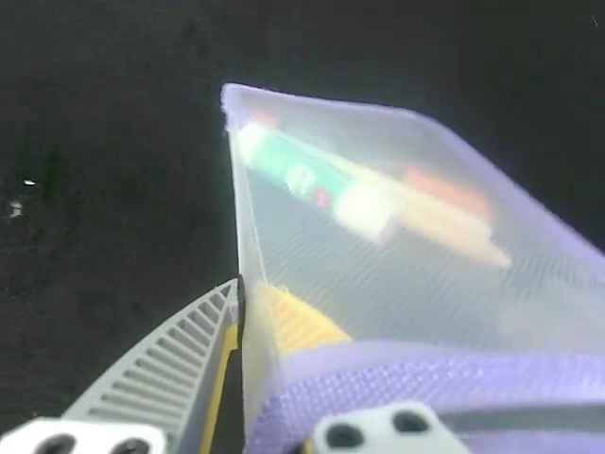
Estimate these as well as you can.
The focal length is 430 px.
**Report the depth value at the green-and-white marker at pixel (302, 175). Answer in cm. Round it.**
23

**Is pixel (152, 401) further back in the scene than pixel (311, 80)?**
nope

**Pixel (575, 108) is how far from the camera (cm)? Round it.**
27

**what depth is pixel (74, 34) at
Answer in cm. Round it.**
24

